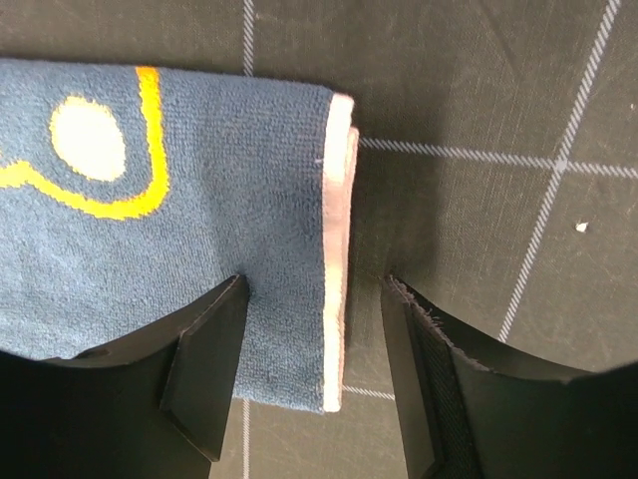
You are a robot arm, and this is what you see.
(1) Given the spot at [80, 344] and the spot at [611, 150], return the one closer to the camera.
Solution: spot at [611, 150]
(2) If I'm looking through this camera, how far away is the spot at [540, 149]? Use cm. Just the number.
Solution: 12.3
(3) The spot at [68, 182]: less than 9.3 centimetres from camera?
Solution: No
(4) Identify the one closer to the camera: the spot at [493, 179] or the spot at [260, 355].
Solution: spot at [493, 179]
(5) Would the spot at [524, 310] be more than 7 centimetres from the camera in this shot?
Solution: Yes
